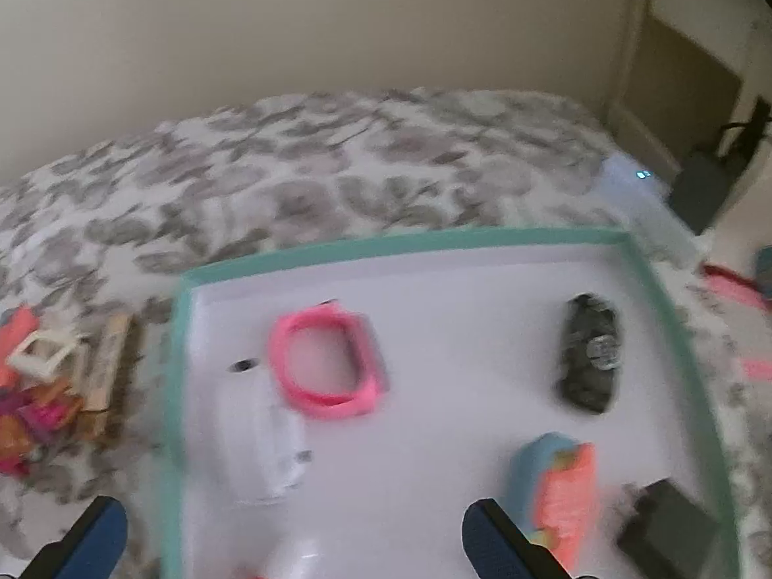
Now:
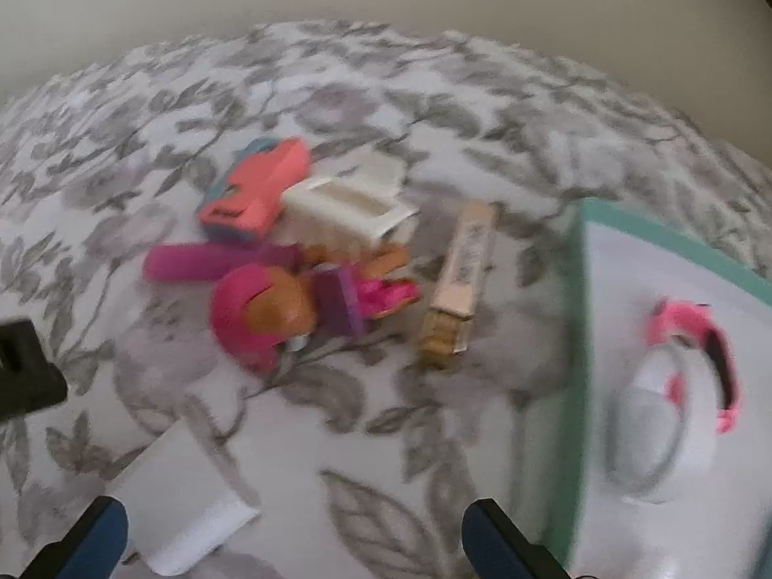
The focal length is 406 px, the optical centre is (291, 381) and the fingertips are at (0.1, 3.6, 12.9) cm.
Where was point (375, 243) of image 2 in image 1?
[46, 380]
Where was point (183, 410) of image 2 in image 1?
out of view
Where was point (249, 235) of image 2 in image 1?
[4, 390]
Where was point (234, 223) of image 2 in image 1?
out of view
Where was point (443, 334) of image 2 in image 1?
[90, 427]
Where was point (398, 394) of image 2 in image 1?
[91, 470]
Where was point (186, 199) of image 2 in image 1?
out of view
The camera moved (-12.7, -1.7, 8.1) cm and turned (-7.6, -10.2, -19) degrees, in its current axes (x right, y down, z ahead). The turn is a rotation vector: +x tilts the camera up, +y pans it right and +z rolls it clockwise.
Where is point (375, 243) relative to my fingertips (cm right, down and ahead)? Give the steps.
Same point in image 1: (46, 380)
Lens distortion: too large to triangulate
Depth by eye ≈ 14.8 cm
Right of the camera ≈ 3.2 cm
Down from the camera ≈ -5.3 cm
From the fingertips = (right, down, depth) − fingertips = (3.2, -5.3, 14.8) − (0.1, 3.6, 12.9) = (3.1, -8.9, 1.9) cm
Would closing now pinch that exact spot? no
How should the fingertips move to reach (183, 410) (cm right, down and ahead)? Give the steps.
Same point in image 1: out of view, so can't triangulate
Depth by eye ≈ 16.9 cm
Right of the camera = (x − centre x) × depth / focal length = (183 − 291) × 16.9 / 406 = -4.5 cm
Down from the camera = (y − centre y) × depth / focal length = (410 − 381) × 16.9 / 406 = 1.2 cm
From the fingertips = (right, down, depth) − fingertips = (-4.5, 1.2, 16.9) − (0.1, 3.6, 12.9) = (-4.6, -2.4, 4.0) cm
Would closing now pinch that exact spot? no
